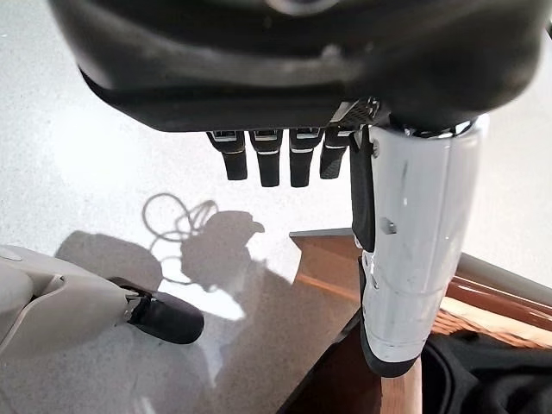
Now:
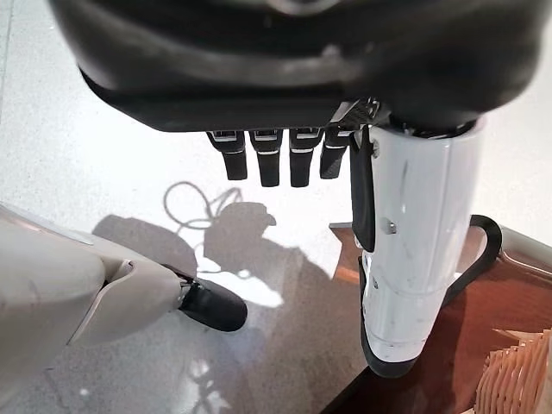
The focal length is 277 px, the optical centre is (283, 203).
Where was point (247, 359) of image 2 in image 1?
[204, 371]
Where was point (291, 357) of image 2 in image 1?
[249, 367]
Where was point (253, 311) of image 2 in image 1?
[210, 322]
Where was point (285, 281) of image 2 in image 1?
[245, 291]
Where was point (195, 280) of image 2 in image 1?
[149, 293]
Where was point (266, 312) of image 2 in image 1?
[224, 323]
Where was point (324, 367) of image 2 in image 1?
[282, 376]
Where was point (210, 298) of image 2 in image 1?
[164, 311]
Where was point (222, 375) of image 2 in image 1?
[176, 389]
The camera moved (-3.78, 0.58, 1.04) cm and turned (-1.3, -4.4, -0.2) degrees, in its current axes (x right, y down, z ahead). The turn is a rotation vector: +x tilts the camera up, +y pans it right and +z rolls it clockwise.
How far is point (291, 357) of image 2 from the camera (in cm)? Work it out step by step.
Match in image 1: (249, 367)
Lens distortion: small
With the camera's turn undone = (249, 367) rotated by (1.3, 4.4, 0.2) degrees = (270, 358)
Shift in x = 270 − 291 = -21 px
Pixels from centre = 270 − 283 = -13 px
Depth = (focal length × move right − pixels from centre × move ahead) / shift = (277 × (-3.78) − (-13) × 1.04) / (-21) = (-1047.06 − (-13.52)) / (-21) = -1033.54 / (-21) = 49.2 cm
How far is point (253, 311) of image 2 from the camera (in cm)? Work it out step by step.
Match in image 1: (210, 322)
Lens distortion: small
With the camera's turn undone = (210, 322) rotated by (1.3, 4.4, 0.2) degrees = (233, 312)
Shift in x = 233 − 253 = -20 px
Pixels from centre = 233 − 283 = -50 px
Depth = (focal length × move right − pixels from centre × move ahead) / shift = (277 × (-3.78) − (-50) × 1.04) / (-20) = (-1047.06 − (-52)) / (-20) = -995.06 / (-20) = 49.8 cm
